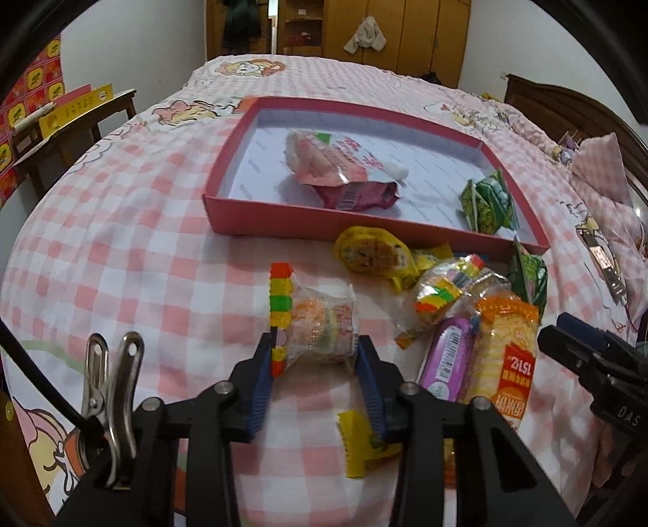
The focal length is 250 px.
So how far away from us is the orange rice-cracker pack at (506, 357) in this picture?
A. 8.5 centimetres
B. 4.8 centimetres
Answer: A.
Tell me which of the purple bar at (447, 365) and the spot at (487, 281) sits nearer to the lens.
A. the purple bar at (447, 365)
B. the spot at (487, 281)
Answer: A.
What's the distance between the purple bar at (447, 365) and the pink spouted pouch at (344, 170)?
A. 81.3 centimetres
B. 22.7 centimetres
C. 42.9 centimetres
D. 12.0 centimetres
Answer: D.
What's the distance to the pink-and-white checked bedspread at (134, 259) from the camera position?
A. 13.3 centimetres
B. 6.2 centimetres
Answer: A.
